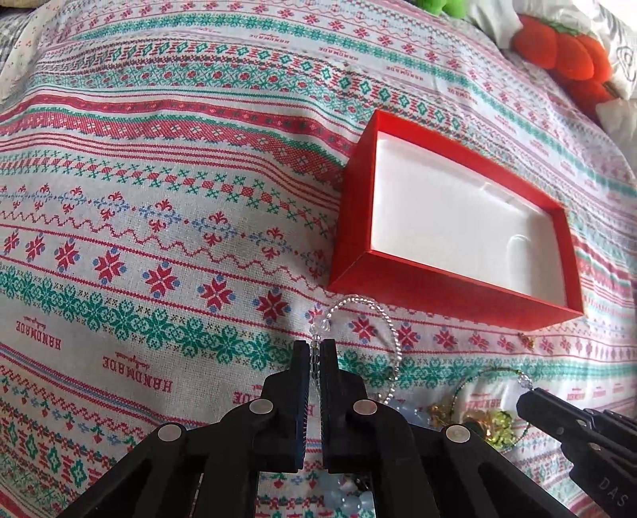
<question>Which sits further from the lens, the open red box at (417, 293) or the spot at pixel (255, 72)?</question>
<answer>the spot at pixel (255, 72)</answer>
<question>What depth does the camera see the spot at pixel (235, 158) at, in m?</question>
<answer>~0.160 metres</answer>
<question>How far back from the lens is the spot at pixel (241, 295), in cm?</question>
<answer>~14.3 centimetres</answer>
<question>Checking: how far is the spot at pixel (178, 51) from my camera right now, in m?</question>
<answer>~0.179 metres</answer>
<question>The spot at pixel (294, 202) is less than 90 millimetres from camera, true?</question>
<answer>no</answer>
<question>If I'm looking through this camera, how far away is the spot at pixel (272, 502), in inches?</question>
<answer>~4.5 inches</answer>
